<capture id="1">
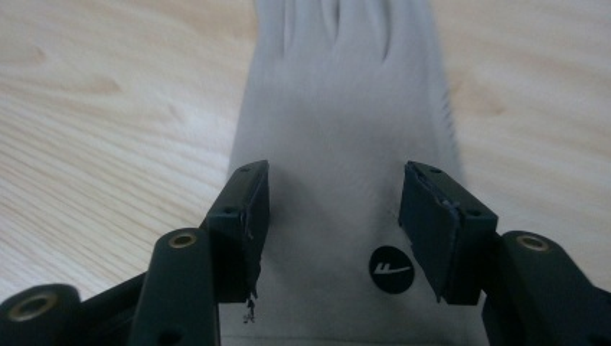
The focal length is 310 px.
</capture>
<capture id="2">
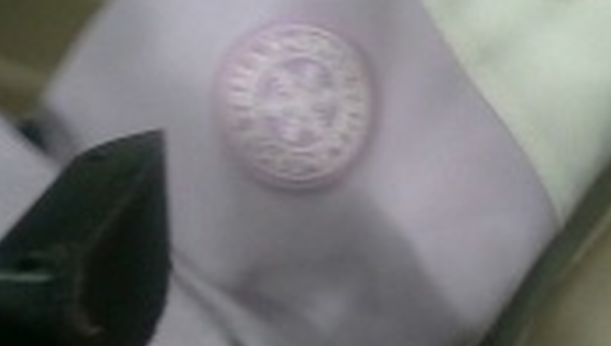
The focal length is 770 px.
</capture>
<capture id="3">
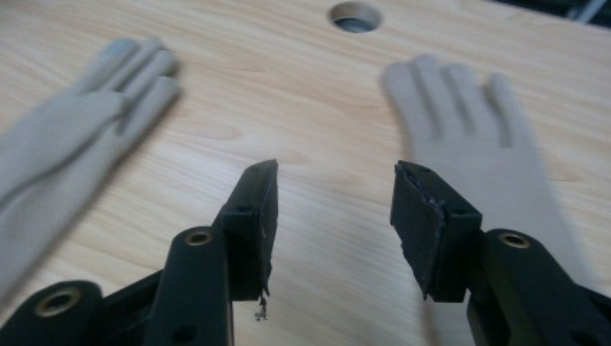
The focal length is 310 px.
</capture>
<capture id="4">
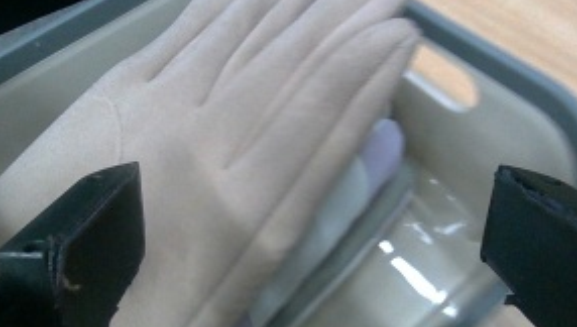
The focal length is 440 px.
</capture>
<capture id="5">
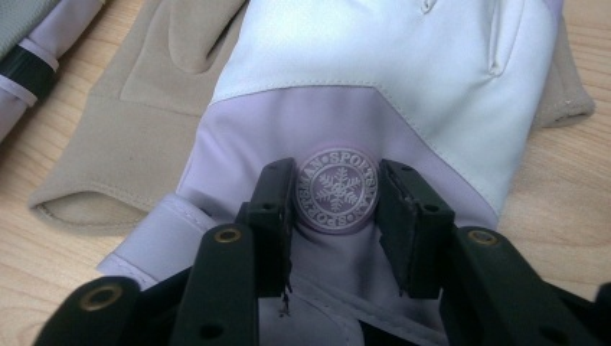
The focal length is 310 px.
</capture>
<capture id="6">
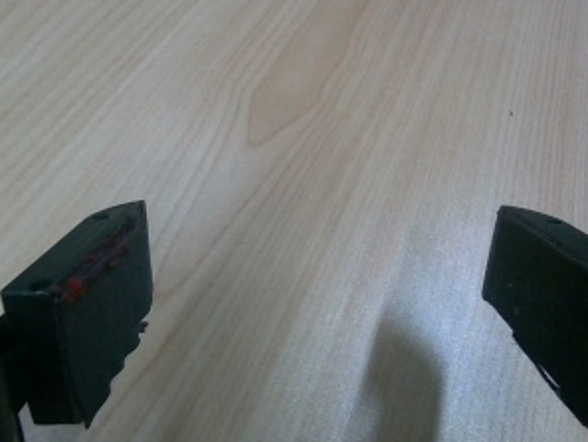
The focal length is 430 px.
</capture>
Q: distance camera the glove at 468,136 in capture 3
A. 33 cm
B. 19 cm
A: B. 19 cm
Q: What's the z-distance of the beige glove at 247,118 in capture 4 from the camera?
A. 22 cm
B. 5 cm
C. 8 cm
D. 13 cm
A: D. 13 cm
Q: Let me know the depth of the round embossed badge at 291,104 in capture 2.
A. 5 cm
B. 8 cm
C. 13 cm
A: C. 13 cm
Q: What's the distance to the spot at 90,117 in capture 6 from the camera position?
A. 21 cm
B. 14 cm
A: B. 14 cm
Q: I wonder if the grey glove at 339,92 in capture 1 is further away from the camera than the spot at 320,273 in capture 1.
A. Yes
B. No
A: A. Yes
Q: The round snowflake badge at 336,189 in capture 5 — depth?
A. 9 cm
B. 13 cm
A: A. 9 cm
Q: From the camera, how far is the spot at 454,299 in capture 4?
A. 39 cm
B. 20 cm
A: B. 20 cm
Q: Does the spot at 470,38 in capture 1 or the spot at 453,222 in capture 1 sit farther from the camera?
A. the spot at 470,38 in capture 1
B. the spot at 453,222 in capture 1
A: A. the spot at 470,38 in capture 1
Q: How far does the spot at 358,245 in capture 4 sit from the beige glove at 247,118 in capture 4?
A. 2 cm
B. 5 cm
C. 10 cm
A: C. 10 cm
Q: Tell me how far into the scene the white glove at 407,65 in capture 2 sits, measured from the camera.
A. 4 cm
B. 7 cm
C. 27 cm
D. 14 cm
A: D. 14 cm
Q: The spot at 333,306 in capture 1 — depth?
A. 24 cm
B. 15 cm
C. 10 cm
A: C. 10 cm
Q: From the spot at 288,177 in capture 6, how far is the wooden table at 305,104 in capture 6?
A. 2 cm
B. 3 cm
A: B. 3 cm
